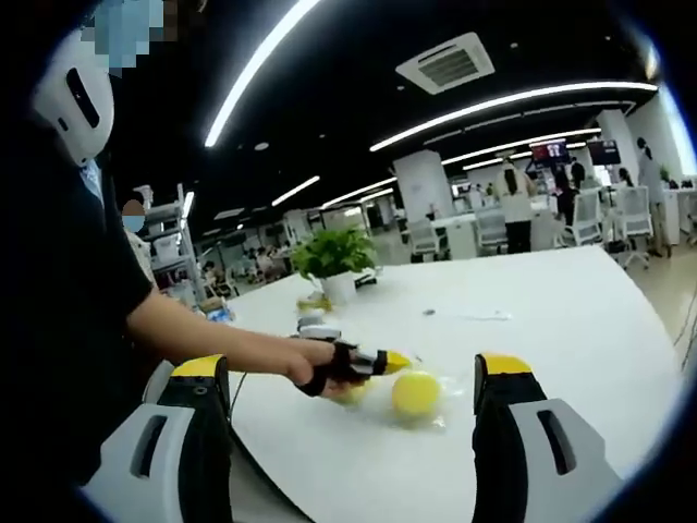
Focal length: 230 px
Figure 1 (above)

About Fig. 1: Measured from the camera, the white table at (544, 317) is thirty-nine centimetres away.
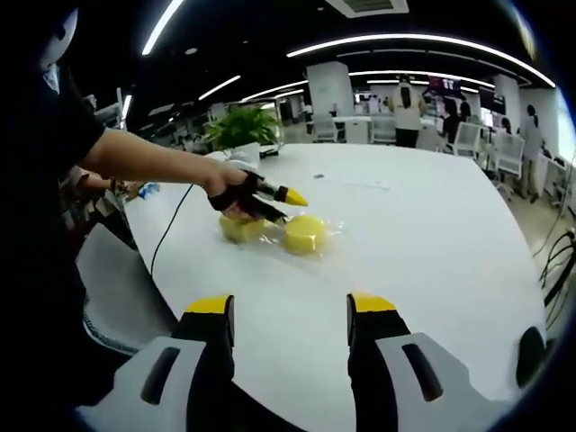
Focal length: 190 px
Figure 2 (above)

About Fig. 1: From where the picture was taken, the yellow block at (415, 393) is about thirty centimetres away.
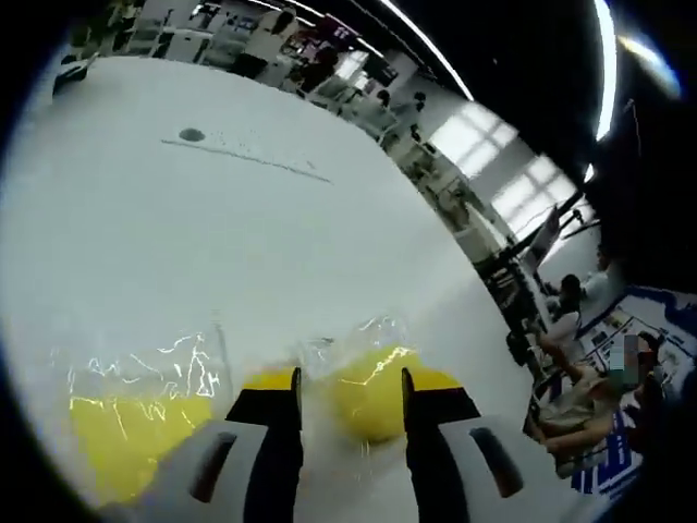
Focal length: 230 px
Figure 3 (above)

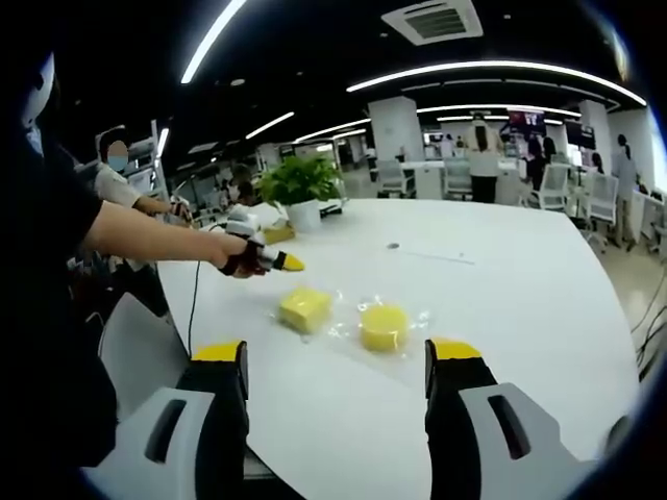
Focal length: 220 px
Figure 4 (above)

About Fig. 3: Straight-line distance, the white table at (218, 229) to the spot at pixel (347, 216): twenty centimetres.
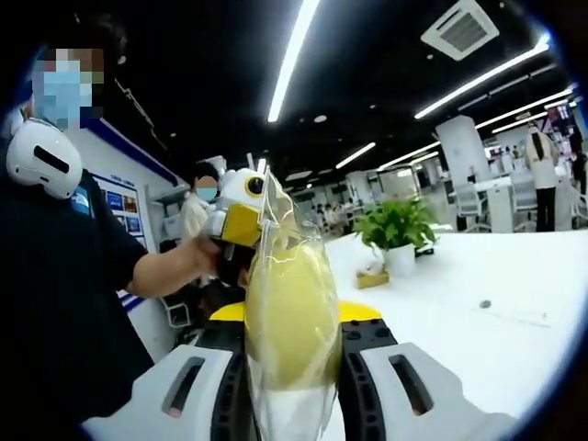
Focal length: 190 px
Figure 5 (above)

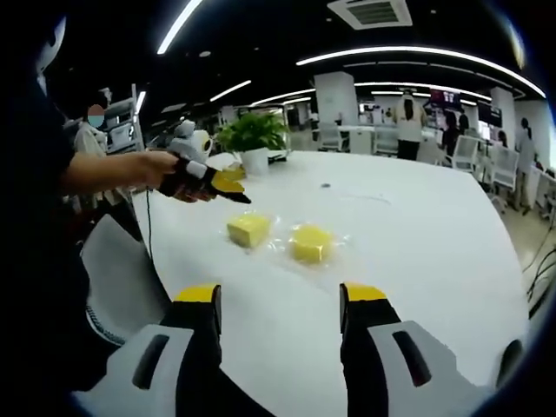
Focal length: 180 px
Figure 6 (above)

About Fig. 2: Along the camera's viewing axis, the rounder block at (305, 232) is thirty-four centimetres out.
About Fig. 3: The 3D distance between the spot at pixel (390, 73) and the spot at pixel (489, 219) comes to three hundred twenty-three centimetres.
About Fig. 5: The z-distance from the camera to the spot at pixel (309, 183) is five hundred forty-nine centimetres.
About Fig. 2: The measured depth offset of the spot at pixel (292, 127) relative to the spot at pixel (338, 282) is four hundred ninety centimetres.
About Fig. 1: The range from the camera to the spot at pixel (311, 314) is thirty-eight centimetres.
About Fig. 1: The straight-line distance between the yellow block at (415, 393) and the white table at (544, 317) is thirty-eight centimetres.
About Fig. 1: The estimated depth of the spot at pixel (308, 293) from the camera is one hundred thirty-two centimetres.
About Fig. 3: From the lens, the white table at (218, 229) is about nineteen centimetres away.
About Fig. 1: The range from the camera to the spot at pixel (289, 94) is two hundred twenty centimetres.
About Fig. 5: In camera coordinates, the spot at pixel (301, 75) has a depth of two hundred ten centimetres.
